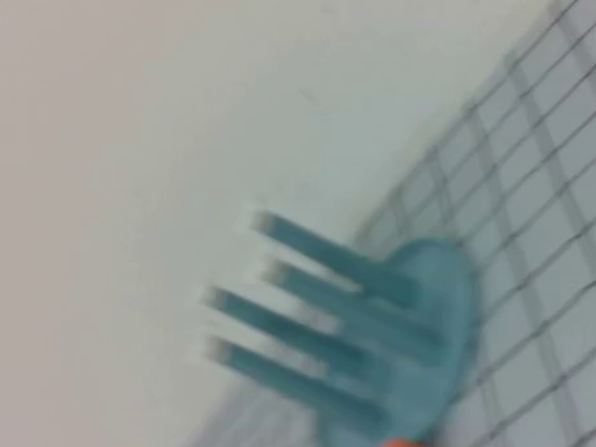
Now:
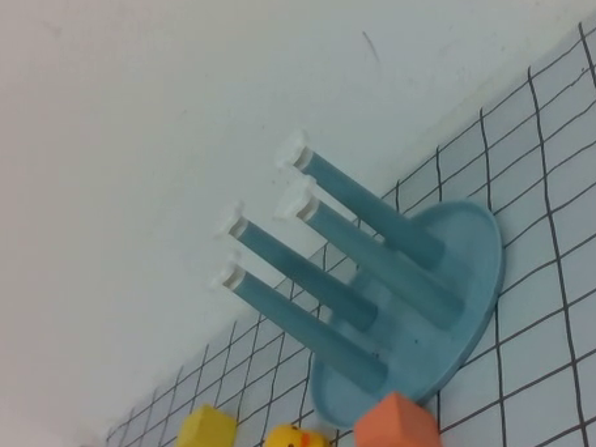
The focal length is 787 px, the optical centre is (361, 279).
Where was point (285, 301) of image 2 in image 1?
[275, 362]
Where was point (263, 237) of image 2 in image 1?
[241, 302]
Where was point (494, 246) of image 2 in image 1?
[464, 277]
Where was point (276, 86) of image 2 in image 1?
[232, 158]
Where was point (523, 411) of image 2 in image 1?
[520, 438]
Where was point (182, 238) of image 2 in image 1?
[168, 316]
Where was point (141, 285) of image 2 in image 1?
[137, 368]
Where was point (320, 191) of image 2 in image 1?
[286, 251]
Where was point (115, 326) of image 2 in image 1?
[119, 412]
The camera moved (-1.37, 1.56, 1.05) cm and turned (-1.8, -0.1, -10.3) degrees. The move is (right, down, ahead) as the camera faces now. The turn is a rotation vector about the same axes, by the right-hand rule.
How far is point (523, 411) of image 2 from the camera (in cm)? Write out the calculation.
Match in image 1: (520, 438)
Lens distortion: small
Corrected for the turn = (520, 438) rotated by (1.8, 0.1, 10.3) degrees = (492, 438)
Shift in x = 492 - 523 = -31 px
Pixels from centre = 492 - 361 = 131 px
Depth = (focal length × move right - pixels from centre × move ahead) / shift = (787 × (-1.37) - 131 × 1.05) / (-31) = (-1078.19 - 137.55) / (-31) = -1215.74 / (-31) = 39.2 cm
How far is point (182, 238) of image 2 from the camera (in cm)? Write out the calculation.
Match in image 1: (168, 316)
Lens distortion: small
Corrected for the turn = (168, 316) rotated by (1.8, 0.1, 10.3) degrees = (168, 256)
Shift in y = 256 - 238 = 18 px
Pixels from centre = 256 - 279 = -23 px
Depth = (focal length × move down - pixels from centre × move ahead) / shift = (787 × 1.56 - (-23) × 1.05) / 18 = (1227.72 - (-24.15)) / 18 = 1251.87 / 18 = 69.5 cm
